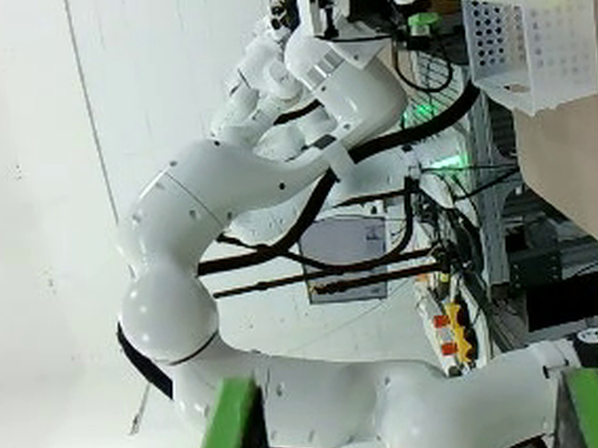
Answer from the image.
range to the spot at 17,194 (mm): 4265
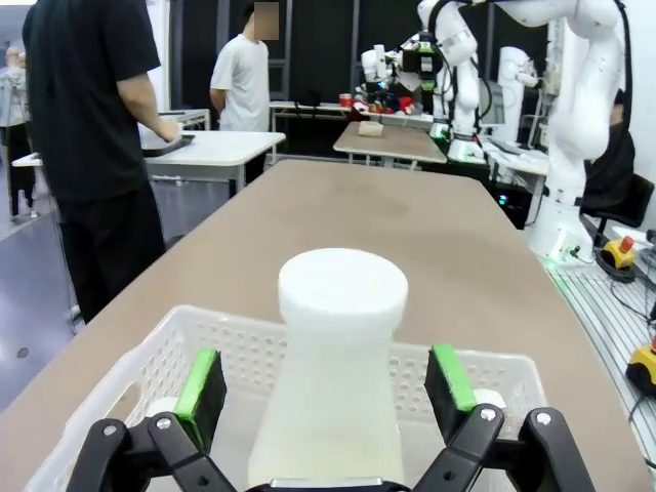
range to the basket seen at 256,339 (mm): 278
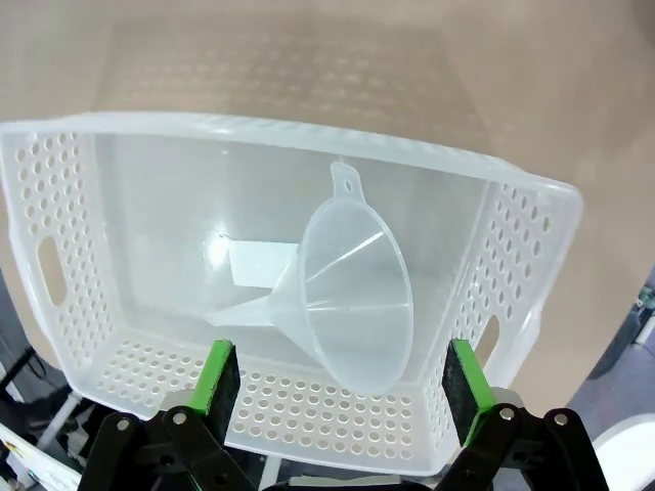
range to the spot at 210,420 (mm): 97
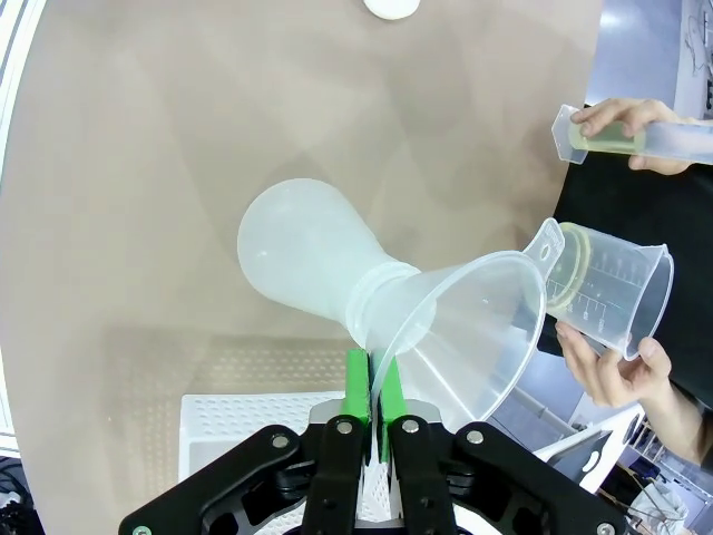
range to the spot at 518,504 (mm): 82
